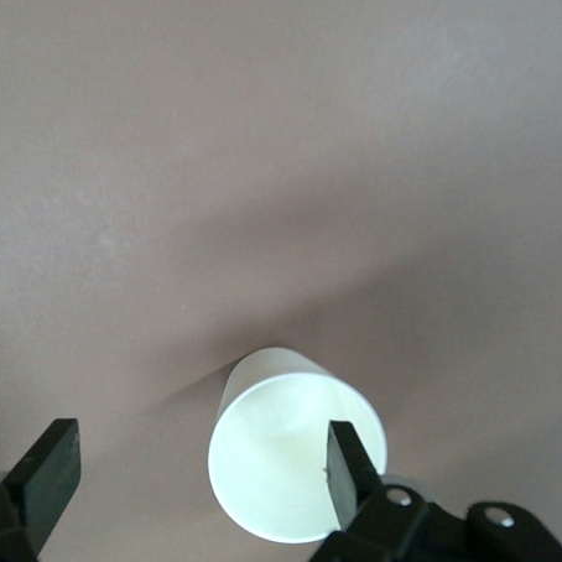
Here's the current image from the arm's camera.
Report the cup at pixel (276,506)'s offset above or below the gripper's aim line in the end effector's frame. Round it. 2 in down.
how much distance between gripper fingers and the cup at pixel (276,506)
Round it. 3 in.
